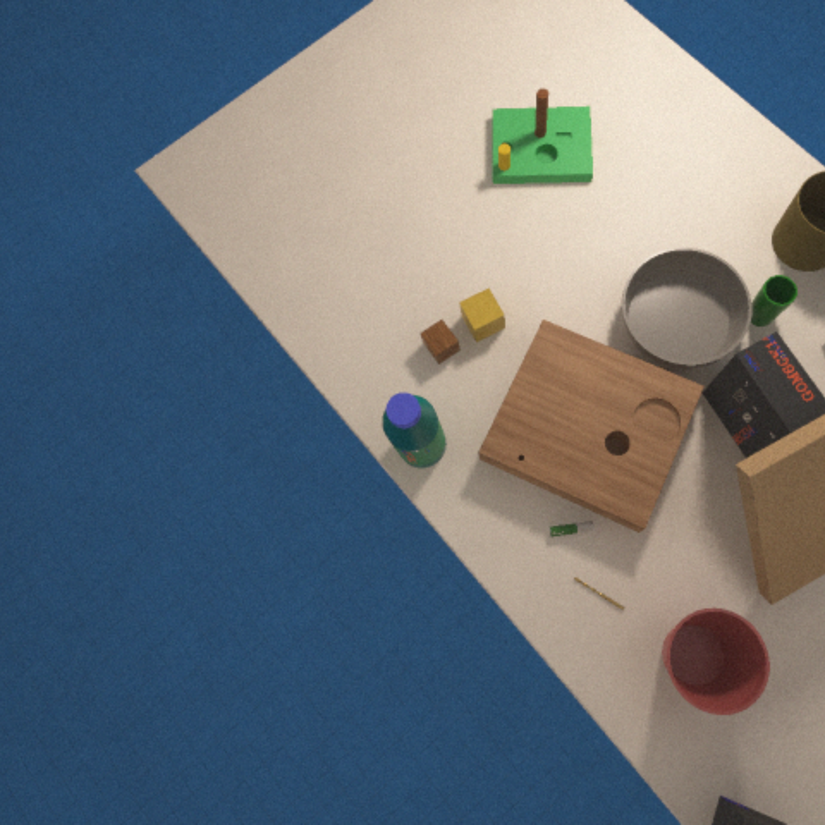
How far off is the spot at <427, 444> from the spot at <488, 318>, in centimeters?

16.8 centimeters

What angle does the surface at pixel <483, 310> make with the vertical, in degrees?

90°

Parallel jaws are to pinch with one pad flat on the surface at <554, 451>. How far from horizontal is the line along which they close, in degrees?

90°

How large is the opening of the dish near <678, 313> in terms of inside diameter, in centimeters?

12.9 centimeters

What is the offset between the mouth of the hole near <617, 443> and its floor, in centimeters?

3.4 centimeters

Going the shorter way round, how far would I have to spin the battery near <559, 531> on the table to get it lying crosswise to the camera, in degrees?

6°

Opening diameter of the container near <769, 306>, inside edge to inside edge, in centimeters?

3.1 centimeters

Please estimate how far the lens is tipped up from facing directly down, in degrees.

18°

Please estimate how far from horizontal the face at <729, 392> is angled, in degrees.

90°

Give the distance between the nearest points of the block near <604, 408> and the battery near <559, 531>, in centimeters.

1.0 centimeters

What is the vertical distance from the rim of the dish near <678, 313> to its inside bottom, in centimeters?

3.9 centimeters

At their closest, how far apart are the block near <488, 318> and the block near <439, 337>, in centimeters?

2.0 centimeters

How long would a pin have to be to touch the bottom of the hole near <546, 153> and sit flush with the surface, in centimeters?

1.3 centimeters

